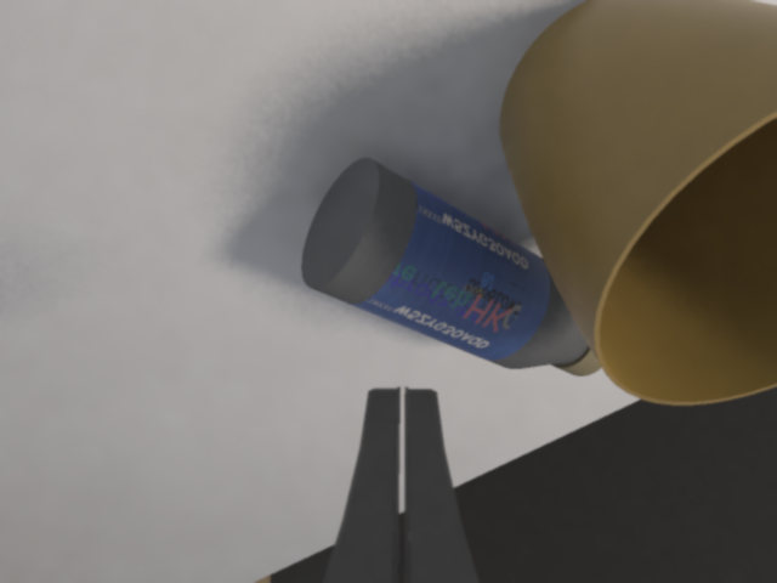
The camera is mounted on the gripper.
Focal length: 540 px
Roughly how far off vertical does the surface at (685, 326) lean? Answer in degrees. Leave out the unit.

4

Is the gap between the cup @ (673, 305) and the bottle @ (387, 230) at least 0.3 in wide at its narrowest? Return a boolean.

True

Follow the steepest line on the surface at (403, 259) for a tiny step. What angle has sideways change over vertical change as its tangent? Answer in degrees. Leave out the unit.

66

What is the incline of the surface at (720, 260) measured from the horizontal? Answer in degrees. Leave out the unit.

84

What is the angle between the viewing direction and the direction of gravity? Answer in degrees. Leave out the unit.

42

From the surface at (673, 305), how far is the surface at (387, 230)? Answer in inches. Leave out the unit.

3.9

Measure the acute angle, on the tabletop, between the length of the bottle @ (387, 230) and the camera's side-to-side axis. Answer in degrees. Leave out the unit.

36

